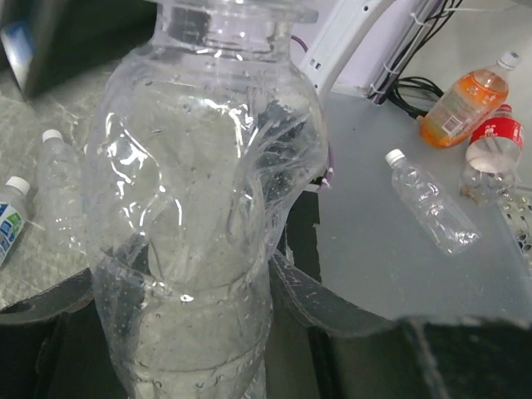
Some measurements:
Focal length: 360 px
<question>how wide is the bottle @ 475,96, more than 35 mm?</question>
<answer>yes</answer>
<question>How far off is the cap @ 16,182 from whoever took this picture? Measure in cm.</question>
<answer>~51.1 cm</answer>
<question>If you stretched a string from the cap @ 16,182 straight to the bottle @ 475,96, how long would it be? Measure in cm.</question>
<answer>~80.2 cm</answer>
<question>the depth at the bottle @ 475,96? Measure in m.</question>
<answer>~0.660 m</answer>
